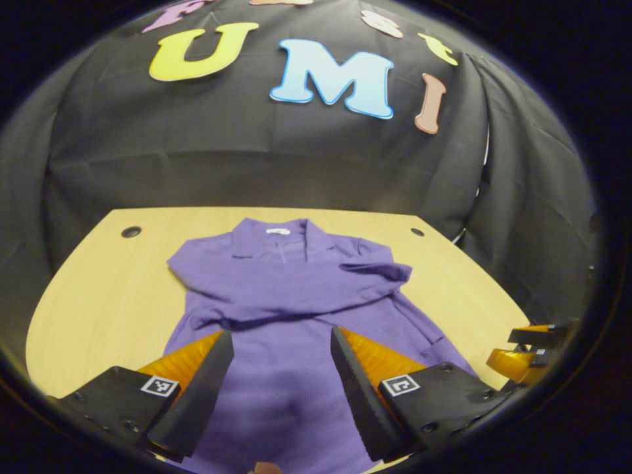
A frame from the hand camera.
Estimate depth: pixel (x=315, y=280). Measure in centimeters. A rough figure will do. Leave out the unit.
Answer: 33
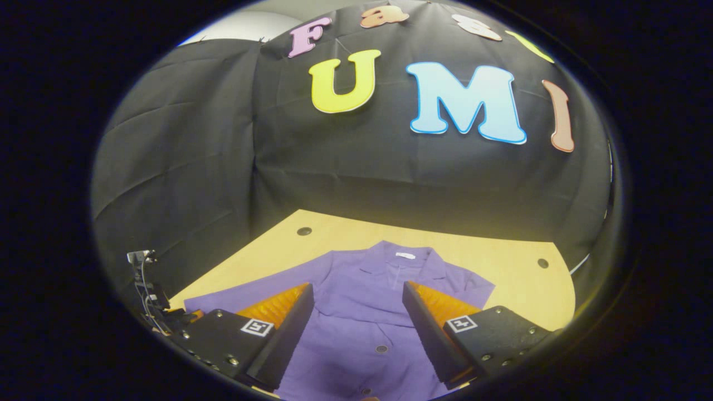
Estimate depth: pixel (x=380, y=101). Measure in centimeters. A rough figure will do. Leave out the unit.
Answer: 48
